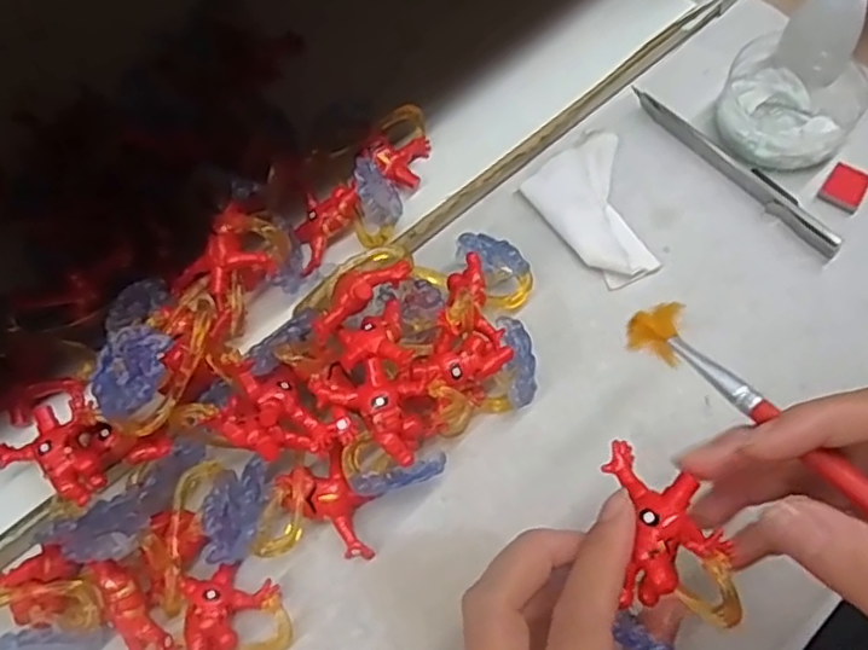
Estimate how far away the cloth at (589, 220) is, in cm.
35.6
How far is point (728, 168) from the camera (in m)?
0.356
